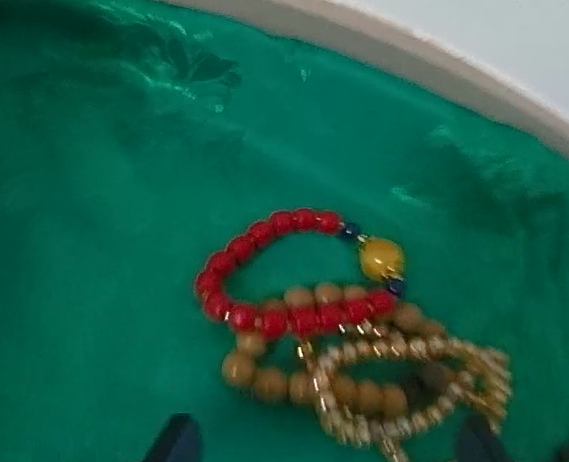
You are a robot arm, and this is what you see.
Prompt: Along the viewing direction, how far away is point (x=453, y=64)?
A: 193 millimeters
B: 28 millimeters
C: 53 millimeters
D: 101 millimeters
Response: A: 193 millimeters

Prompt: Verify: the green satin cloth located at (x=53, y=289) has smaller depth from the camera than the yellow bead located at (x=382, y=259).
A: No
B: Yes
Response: B: Yes

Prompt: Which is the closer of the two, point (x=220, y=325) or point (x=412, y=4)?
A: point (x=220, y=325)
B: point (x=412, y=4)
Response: A: point (x=220, y=325)

